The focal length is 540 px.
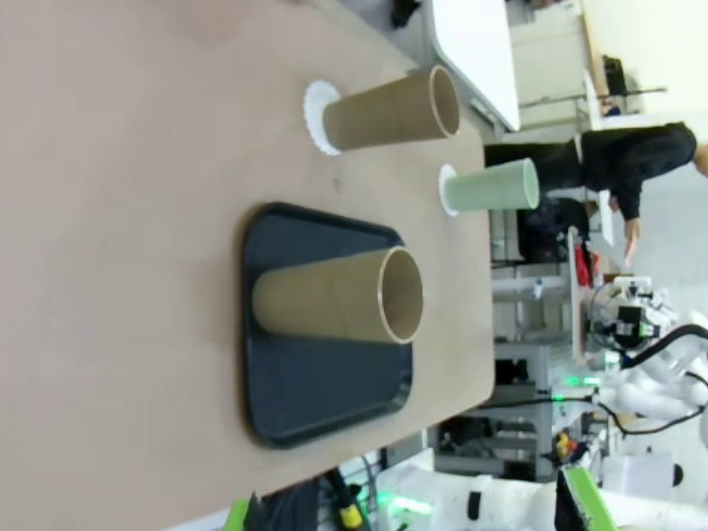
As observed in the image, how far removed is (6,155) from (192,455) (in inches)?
11.95

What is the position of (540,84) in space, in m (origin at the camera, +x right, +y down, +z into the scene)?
(1.510, -1.504, 4.086)

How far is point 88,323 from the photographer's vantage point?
1.256ft

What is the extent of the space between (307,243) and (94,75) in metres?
0.306

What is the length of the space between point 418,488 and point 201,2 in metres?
0.973

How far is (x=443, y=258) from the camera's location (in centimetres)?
93.8

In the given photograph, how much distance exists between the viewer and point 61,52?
360mm

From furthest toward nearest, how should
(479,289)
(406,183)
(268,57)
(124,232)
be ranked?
(479,289), (406,183), (268,57), (124,232)

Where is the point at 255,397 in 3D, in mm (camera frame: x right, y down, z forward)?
(-101, 133, 531)

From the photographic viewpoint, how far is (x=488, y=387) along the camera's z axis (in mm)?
1118

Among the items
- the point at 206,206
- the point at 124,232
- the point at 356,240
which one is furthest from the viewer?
the point at 356,240

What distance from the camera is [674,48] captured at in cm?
364.2

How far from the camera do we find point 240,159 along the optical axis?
53.0 centimetres

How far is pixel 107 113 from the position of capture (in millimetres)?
401

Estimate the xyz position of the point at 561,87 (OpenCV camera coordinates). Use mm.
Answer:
(1652, -1457, 3980)

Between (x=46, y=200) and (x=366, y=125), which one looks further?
(x=366, y=125)

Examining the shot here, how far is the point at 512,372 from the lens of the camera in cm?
281.8

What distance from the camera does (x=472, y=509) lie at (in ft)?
3.202

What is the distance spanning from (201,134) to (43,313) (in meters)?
0.225

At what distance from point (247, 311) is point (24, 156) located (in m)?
0.266

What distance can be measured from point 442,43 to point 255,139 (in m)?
0.597

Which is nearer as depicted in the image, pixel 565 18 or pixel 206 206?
pixel 206 206

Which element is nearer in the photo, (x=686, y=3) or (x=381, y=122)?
(x=381, y=122)
